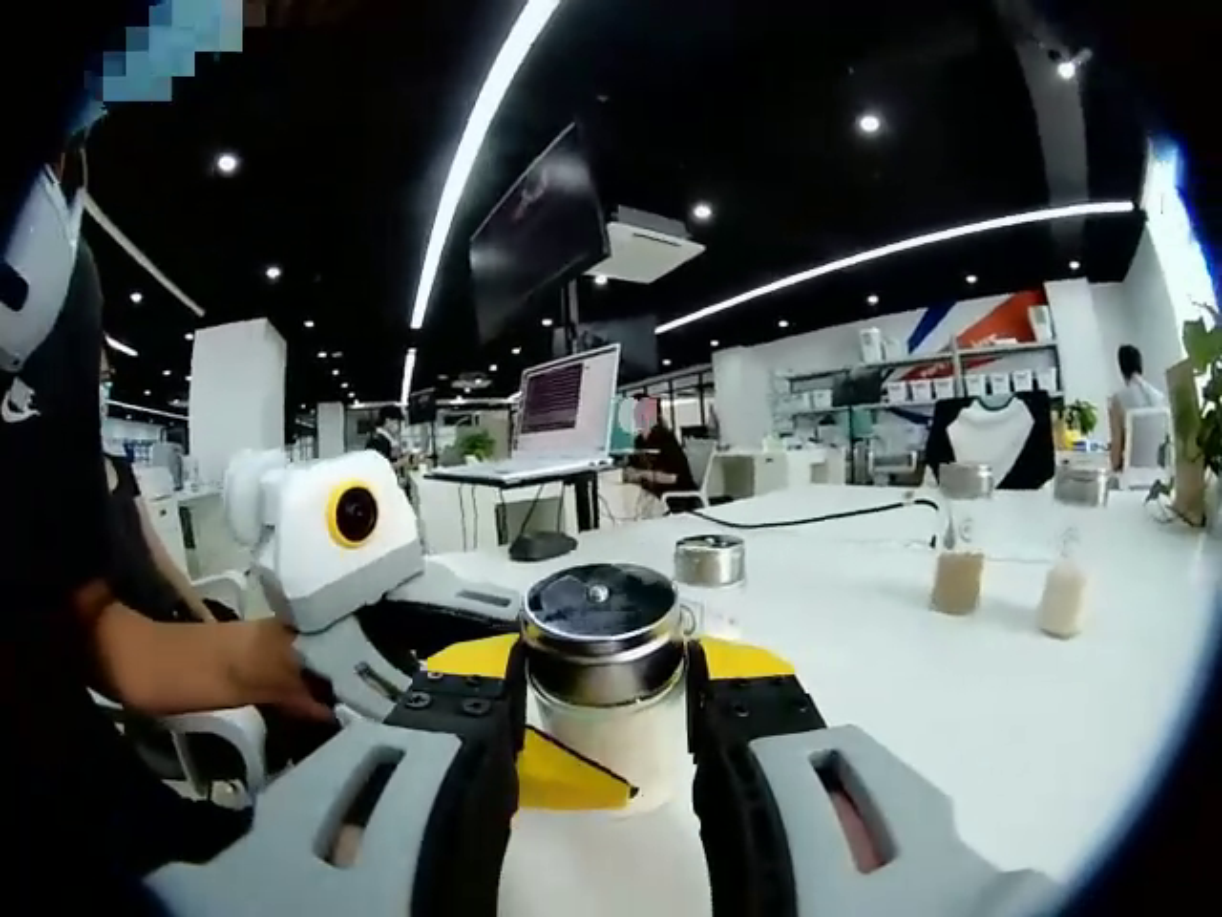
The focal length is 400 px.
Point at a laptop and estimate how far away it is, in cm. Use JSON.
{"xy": [562, 430], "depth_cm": 89.2}
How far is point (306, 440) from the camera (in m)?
5.02
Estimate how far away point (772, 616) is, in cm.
30.6
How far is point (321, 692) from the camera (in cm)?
11.9
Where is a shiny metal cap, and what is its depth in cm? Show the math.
Pixel: (707, 558)
Endpoints: (674, 559), (743, 559)
Apparent size = 743 - 674 = 69 px
Actual size ≈ 4.1 cm
Distance = focal length * actual size / apparent size = 400 * 4.1 / 69 = 23.8 cm
